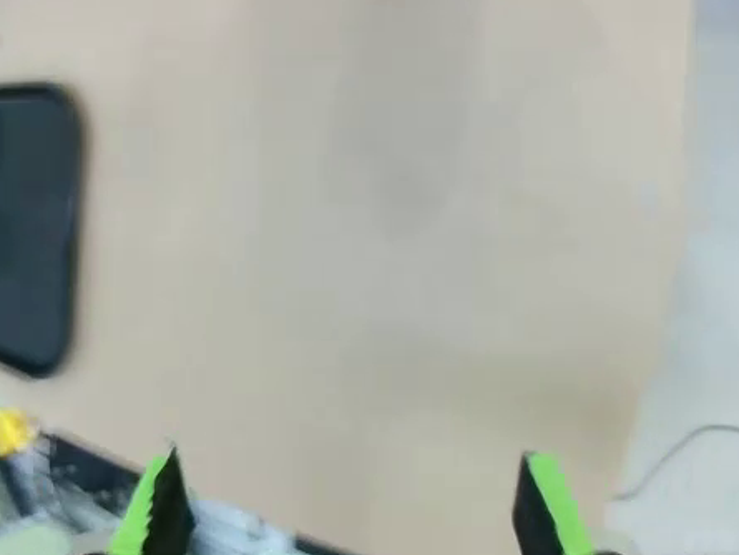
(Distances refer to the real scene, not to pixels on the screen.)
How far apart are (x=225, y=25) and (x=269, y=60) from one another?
0.158 feet

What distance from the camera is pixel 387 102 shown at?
1.210 feet

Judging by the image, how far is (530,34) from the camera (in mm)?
339

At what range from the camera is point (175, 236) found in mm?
426

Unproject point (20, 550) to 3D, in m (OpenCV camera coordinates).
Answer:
(-0.455, 0.355, 0.639)

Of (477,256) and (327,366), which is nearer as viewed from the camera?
(477,256)

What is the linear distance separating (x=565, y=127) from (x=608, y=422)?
179 millimetres

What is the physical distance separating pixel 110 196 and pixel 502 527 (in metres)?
0.378

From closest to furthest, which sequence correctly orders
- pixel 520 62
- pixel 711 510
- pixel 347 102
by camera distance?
pixel 520 62, pixel 347 102, pixel 711 510

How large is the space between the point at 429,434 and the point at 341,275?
0.118 metres

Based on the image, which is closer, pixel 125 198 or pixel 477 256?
pixel 477 256

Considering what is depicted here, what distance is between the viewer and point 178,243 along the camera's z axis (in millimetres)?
426

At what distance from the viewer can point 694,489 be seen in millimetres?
1135

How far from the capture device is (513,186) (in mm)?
350

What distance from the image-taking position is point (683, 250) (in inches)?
44.25

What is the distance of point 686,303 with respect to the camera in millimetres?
1128

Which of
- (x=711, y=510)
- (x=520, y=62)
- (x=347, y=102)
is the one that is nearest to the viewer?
(x=520, y=62)

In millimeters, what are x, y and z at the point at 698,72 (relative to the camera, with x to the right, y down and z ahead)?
(678, -426, 1069)

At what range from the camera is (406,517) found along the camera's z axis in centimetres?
38.8

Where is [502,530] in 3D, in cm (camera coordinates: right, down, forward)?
(8.9, 16.6, 36.7)

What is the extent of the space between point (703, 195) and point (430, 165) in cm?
98.3

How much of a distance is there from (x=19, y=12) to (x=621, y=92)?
515 millimetres

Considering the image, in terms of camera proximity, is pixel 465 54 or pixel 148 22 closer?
pixel 465 54
